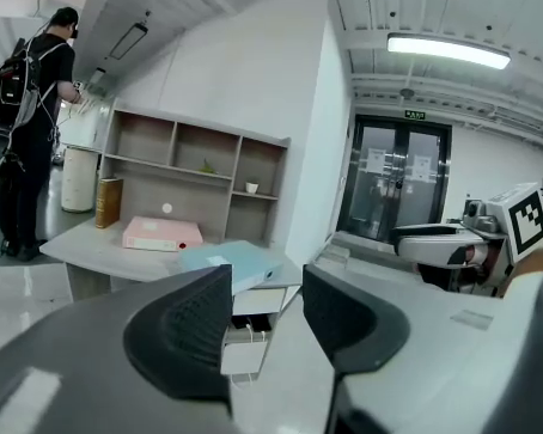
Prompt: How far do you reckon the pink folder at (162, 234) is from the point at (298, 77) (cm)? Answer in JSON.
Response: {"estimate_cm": 115.0}

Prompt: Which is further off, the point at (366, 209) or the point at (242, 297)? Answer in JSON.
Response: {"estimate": "point at (366, 209)"}

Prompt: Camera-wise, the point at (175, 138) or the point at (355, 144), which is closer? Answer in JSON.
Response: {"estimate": "point at (175, 138)"}

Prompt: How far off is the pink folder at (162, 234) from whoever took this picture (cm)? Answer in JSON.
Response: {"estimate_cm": 68.7}

